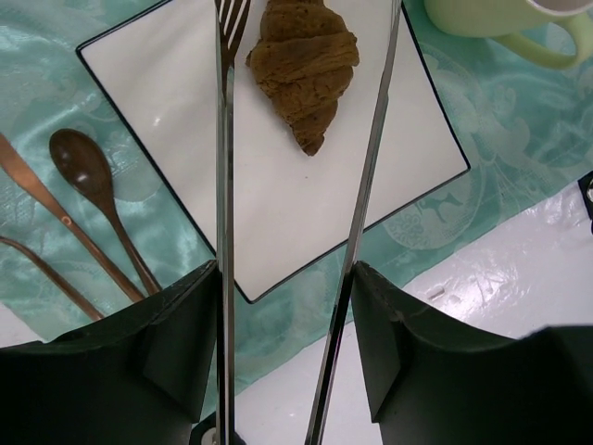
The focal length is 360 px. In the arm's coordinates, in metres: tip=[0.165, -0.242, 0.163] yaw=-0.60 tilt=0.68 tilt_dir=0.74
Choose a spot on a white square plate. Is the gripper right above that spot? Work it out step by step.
White square plate: pixel (279, 205)
Going straight down, the gripper lands at: (259, 208)
Offset right in the image ~ 0.015 m
Offset up in the image ~ 0.002 m
Image right, in the arm's axes = (cos(yaw), sin(yaw)) = (cos(-0.60), sin(-0.60)) = (0.825, -0.565)
Image up, in the arm's axes = (-sin(yaw), cos(yaw)) = (0.565, 0.825)
Move = offset right * image right + offset up * image up = 0.015 * (0.825, -0.565) + 0.002 * (0.565, 0.825) = (0.014, -0.007) m
New position = tip + move = (0.165, -0.242) + (0.014, -0.007) = (0.179, -0.249) m
Distance to move = sqrt(0.014**2 + (-0.007)**2) = 0.016 m
Lined up (within 0.02 m)? 0.016 < 0.02, so yes
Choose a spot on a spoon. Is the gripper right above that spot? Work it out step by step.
Spoon: pixel (79, 162)
Going straight down, the gripper lands at: (259, 208)
Offset right in the image ~ -0.124 m
Offset up in the image ~ 0.038 m
Image right, in the arm's axes = (cos(yaw), sin(yaw)) = (cos(-0.60), sin(-0.60)) = (0.825, -0.565)
Image up, in the arm's axes = (-sin(yaw), cos(yaw)) = (0.565, 0.825)
Move = offset right * image right + offset up * image up = -0.124 * (0.825, -0.565) + 0.038 * (0.565, 0.825) = (-0.081, 0.101) m
New position = tip + move = (0.165, -0.242) + (-0.081, 0.101) = (0.084, -0.141) m
Distance to move = sqrt((-0.081)**2 + 0.101**2) = 0.129 m
Lined up (within 0.02 m)? 0.129 >= 0.02, so no
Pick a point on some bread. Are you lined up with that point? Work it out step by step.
Bread: pixel (305, 65)
Going straight down, the gripper lands at: (259, 208)
Offset right in the image ~ 0.030 m
Offset up in the image ~ 0.098 m
Image right, in the arm's axes = (cos(yaw), sin(yaw)) = (cos(-0.60), sin(-0.60)) = (0.825, -0.565)
Image up, in the arm's axes = (-sin(yaw), cos(yaw)) = (0.565, 0.825)
Move = offset right * image right + offset up * image up = 0.030 * (0.825, -0.565) + 0.098 * (0.565, 0.825) = (0.080, 0.064) m
New position = tip + move = (0.165, -0.242) + (0.080, 0.064) = (0.245, -0.178) m
Distance to move = sqrt(0.080**2 + 0.064**2) = 0.102 m
Lined up (within 0.02 m)? 0.102 >= 0.02, so no
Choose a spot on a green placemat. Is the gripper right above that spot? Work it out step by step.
Green placemat: pixel (482, 139)
Going straight down, the gripper lands at: (259, 208)
Offset right in the image ~ 0.192 m
Offset up in the image ~ 0.051 m
Image right, in the arm's axes = (cos(yaw), sin(yaw)) = (cos(-0.60), sin(-0.60)) = (0.825, -0.565)
Image up, in the arm's axes = (-sin(yaw), cos(yaw)) = (0.565, 0.825)
Move = offset right * image right + offset up * image up = 0.192 * (0.825, -0.565) + 0.051 * (0.565, 0.825) = (0.187, -0.066) m
New position = tip + move = (0.165, -0.242) + (0.187, -0.066) = (0.352, -0.308) m
Distance to move = sqrt(0.187**2 + (-0.066)**2) = 0.198 m
Lined up (within 0.02 m)? 0.198 >= 0.02, so no
